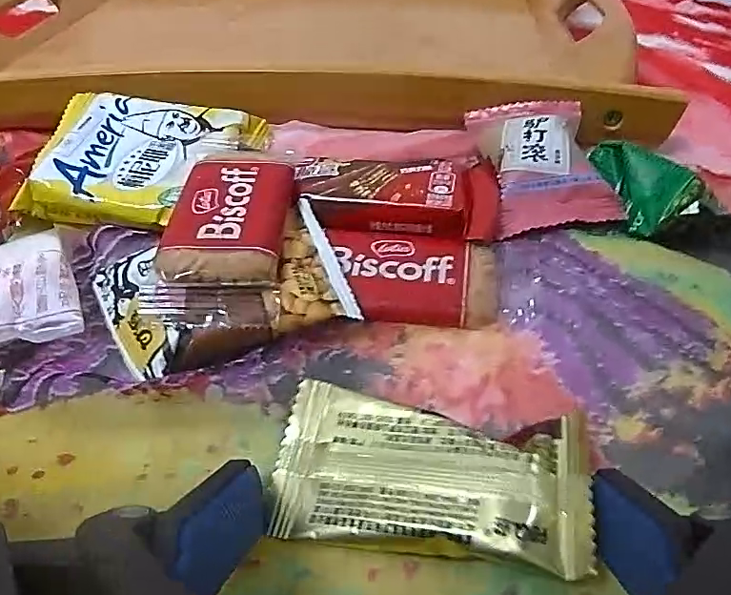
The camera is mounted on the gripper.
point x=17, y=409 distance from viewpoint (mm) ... 183
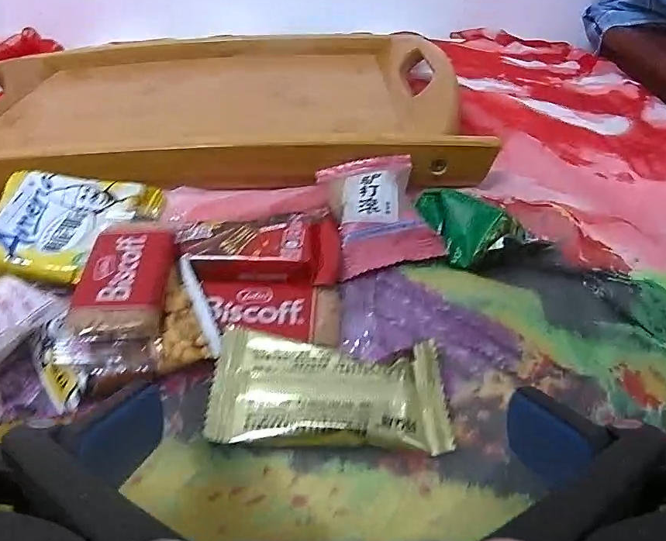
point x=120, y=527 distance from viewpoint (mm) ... 62
